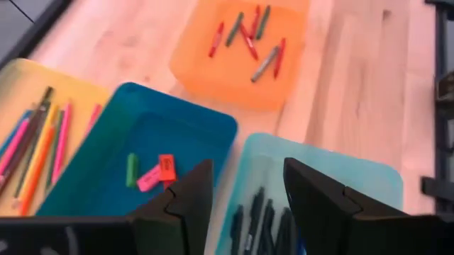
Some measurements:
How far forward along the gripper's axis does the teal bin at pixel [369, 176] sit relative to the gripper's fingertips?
roughly 19.0 centimeters
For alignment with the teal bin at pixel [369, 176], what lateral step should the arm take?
right: 19.2 centimeters
